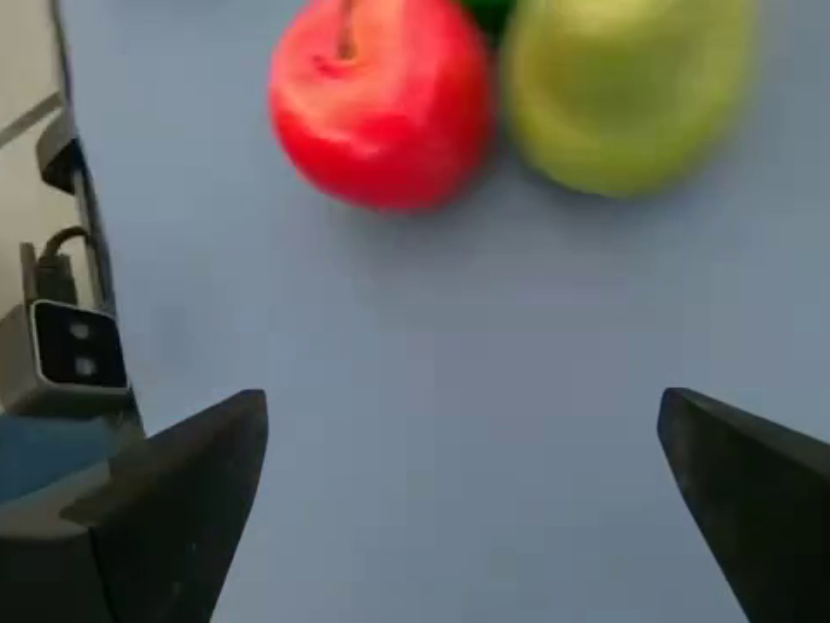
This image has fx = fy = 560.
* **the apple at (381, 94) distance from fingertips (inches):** 4.4
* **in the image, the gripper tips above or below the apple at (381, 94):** below
